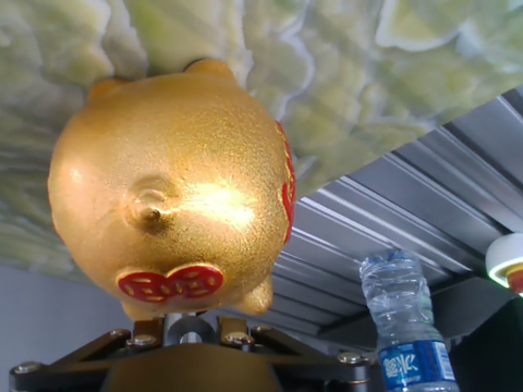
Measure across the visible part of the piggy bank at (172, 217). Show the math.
Actual span ~ 11.8 cm
Edge pixels: (165, 75), (178, 311)
Span in the image = sqrt((178 - 165)**2 + (311 - 75)**2) = 236 px
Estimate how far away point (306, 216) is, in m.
0.429
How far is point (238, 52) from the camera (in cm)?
27.1
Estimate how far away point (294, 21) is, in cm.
25.4
